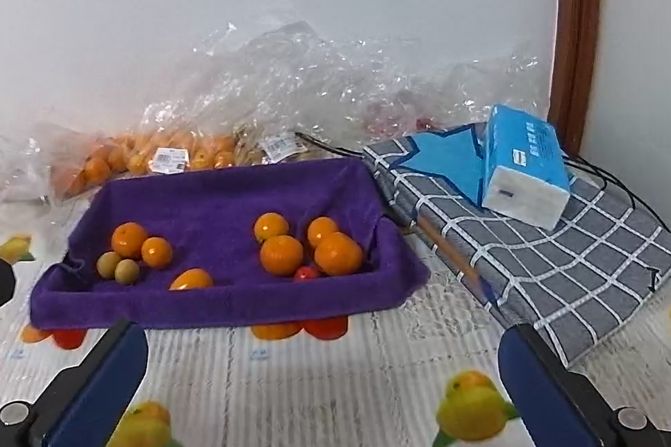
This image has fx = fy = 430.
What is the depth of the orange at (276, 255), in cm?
41.0
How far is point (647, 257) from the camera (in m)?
0.34
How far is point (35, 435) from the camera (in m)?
0.06
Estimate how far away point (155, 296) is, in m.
0.34
